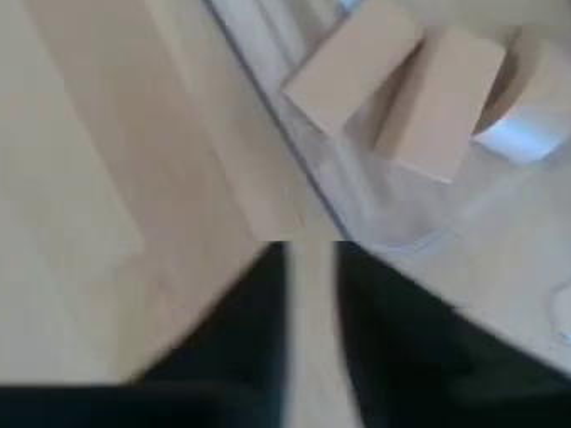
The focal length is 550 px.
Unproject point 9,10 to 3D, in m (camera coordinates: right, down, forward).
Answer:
(-0.122, -0.090, 0.226)

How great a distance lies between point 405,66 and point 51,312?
204mm

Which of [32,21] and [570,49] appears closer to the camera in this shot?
[32,21]

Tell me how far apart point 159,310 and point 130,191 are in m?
0.062

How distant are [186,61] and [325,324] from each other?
14.8 centimetres

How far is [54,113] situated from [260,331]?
199 mm

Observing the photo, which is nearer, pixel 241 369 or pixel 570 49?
pixel 241 369

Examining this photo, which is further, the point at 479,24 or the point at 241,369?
the point at 479,24

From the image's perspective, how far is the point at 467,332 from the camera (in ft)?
0.230

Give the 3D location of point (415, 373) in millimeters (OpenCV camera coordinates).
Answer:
(15, 19, 66)

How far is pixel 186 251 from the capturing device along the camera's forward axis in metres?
0.263

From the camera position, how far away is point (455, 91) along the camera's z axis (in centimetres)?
24.7

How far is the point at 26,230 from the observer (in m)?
0.249

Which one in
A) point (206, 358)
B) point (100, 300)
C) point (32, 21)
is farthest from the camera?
point (100, 300)

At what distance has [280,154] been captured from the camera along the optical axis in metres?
0.259

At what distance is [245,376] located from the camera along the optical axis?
0.224 ft

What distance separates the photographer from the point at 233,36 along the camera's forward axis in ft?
0.797

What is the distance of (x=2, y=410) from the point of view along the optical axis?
3.4cm

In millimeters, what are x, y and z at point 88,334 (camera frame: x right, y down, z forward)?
(-98, 59, 265)

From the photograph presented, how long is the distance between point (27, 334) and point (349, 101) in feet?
0.628

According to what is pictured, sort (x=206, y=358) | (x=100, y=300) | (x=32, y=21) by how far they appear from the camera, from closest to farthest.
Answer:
(x=206, y=358) < (x=32, y=21) < (x=100, y=300)

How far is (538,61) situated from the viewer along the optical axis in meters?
0.256

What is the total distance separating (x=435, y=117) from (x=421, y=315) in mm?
187
